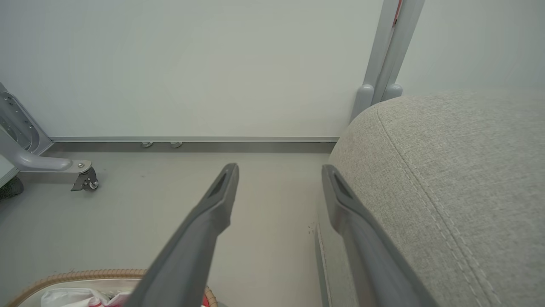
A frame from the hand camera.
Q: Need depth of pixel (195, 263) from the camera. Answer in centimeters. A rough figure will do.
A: Approximately 7 cm.
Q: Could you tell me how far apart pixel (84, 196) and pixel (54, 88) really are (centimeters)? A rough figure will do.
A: Approximately 32 cm.
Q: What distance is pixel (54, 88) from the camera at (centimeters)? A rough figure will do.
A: Approximately 55 cm.
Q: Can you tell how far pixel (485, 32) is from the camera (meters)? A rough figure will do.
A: Approximately 0.43 m.
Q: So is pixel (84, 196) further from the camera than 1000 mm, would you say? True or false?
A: False.
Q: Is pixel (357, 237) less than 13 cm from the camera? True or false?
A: True.
